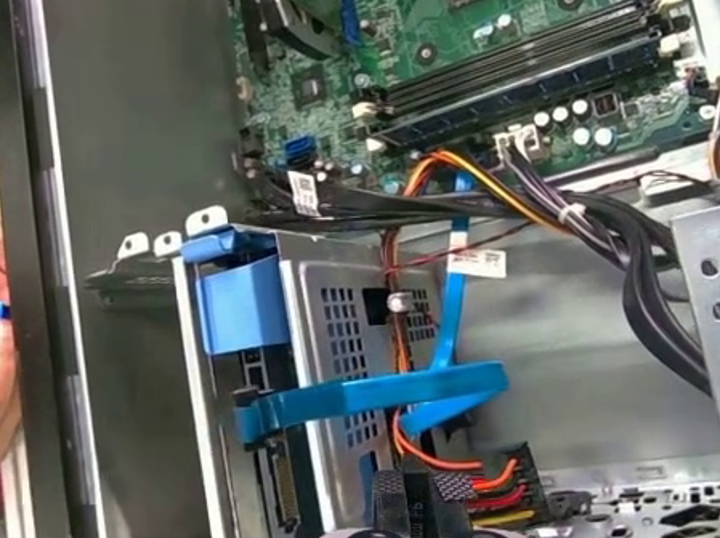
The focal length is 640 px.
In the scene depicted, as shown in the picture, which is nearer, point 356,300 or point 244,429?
point 244,429

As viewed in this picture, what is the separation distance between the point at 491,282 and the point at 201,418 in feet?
0.570

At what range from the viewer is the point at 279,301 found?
0.700 ft

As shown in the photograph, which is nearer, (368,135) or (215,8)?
(368,135)

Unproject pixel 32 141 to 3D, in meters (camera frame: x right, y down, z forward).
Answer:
(-0.121, -0.047, 0.236)

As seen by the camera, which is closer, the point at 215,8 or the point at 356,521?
the point at 356,521

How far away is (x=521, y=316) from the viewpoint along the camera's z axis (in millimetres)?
324

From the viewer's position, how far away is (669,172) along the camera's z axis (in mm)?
279

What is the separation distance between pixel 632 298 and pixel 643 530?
0.333 feet

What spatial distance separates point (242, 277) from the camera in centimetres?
20.7

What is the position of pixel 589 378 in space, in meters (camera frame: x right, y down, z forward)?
(0.112, 0.054, 0.308)

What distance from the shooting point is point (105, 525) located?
219 mm

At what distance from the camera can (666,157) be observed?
283mm

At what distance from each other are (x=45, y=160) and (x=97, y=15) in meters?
0.087

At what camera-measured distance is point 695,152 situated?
0.913 feet

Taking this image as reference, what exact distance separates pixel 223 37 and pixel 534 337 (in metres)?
0.255

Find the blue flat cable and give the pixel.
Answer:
(382,401)

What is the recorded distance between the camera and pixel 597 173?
293 millimetres
